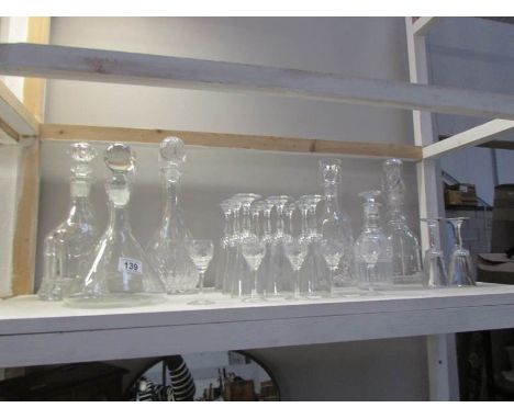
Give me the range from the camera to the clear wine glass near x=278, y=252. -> Maybe 86.9 cm.
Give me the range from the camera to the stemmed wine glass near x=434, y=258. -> Maybe 98.3 cm.
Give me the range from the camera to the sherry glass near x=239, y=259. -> Maybe 85.8 cm.
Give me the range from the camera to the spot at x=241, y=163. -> Maybe 114.8 cm.
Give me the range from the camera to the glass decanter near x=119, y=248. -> Maybe 82.4 cm.
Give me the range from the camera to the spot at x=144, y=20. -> Maybe 115.2 cm.
